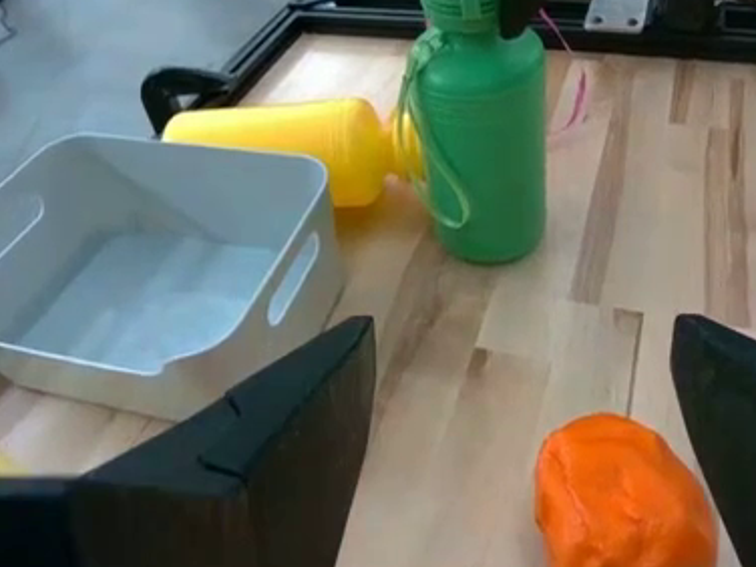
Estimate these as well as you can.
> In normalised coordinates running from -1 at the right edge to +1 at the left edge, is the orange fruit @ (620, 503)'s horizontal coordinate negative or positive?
Negative
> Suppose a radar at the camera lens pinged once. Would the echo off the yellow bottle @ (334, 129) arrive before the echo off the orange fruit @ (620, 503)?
No
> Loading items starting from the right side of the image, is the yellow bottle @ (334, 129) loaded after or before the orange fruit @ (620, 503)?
After
